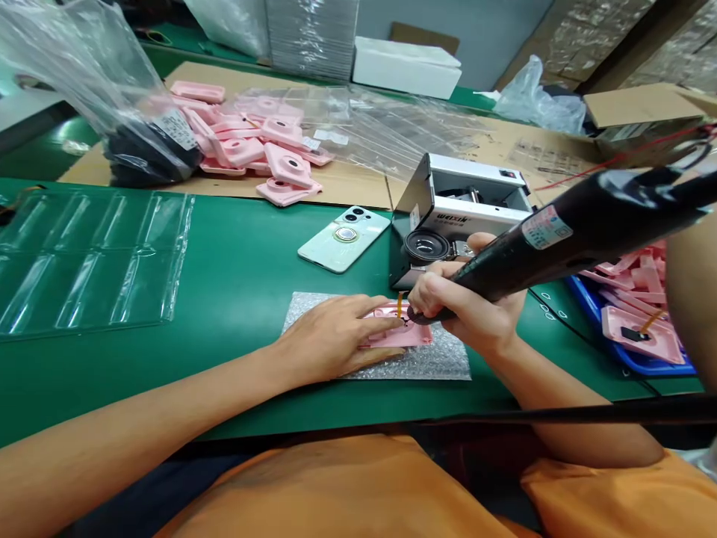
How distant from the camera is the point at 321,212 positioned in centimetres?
38.9

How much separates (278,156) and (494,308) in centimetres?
39.1

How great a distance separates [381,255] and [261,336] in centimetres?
21.6

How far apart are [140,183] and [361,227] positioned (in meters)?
0.343

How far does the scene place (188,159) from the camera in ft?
1.185

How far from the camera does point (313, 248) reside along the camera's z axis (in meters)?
0.337

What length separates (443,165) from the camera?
0.884 ft

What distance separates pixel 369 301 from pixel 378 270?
94 millimetres

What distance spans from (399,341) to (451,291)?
15.4cm

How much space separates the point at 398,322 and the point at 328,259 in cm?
14.7

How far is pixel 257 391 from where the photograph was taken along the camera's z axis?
18.3cm

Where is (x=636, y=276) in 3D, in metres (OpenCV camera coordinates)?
(0.443, 0.016, 0.352)

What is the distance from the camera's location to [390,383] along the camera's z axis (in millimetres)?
246

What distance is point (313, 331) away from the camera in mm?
218

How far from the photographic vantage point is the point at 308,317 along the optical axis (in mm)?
240

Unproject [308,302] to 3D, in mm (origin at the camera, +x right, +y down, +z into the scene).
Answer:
(-62, 55, 292)

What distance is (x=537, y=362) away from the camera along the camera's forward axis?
0.610 ft

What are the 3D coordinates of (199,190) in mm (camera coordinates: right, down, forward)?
(-253, -165, 383)
